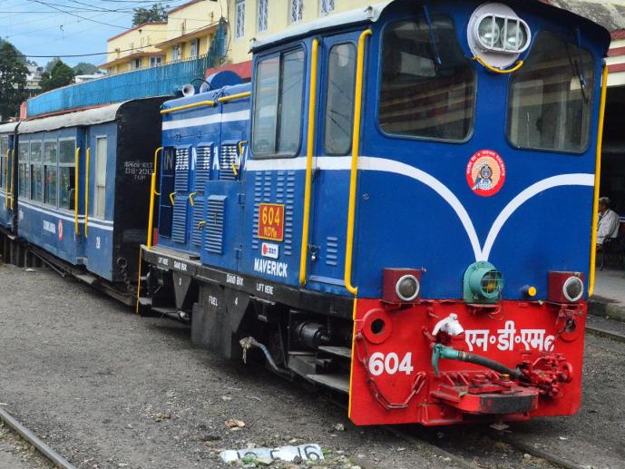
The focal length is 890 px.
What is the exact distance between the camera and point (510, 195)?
6.91m

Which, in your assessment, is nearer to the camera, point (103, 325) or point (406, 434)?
point (406, 434)

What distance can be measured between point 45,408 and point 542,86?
492cm

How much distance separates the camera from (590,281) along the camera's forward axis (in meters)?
7.29

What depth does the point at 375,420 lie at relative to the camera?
648cm

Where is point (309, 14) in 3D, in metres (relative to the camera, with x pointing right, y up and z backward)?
(-0.07, 5.16, -20.92)

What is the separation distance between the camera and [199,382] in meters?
8.76

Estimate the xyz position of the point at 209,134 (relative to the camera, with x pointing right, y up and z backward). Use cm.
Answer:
(-117, 113, -1007)

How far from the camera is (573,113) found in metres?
7.16

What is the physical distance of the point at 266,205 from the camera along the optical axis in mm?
7603

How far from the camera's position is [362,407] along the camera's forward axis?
6.42 m

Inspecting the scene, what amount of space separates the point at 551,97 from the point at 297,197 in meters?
2.13

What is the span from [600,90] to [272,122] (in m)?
2.63

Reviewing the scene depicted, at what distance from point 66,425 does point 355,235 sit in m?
2.88

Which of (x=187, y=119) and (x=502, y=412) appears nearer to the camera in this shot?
(x=502, y=412)

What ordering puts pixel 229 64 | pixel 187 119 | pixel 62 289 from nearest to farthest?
pixel 187 119 → pixel 62 289 → pixel 229 64

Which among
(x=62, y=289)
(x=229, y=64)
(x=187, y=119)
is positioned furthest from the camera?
(x=229, y=64)

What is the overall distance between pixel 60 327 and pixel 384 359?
6316mm

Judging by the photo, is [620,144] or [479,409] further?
[620,144]

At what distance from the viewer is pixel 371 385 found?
6.40m

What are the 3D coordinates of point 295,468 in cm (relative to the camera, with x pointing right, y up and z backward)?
(-12, -163, -624)

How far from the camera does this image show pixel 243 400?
26.5ft

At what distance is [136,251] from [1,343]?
95.0 inches
